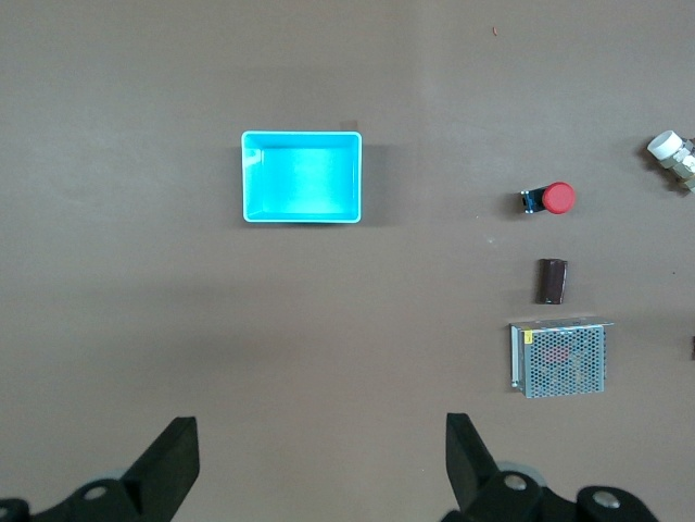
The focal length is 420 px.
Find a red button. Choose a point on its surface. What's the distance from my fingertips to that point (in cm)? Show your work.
Where the fingertips would meet: pixel (324, 425), depth ≈ 16.4 cm
Red button: pixel (558, 196), depth ≈ 52.0 cm
Forward = object depth − fingertip depth = 52.0 − 16.4 = 35.6 cm
Right of the fingertips ≈ 26.9 cm
Down from the fingertips ≈ -14.8 cm
Straight-line distance = √(forward² + right² + down²) = √(35.6² + 26.9² + (-14.8)²) = 47.0 cm
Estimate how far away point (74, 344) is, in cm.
62.1
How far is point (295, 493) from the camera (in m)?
0.657
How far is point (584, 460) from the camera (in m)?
0.646
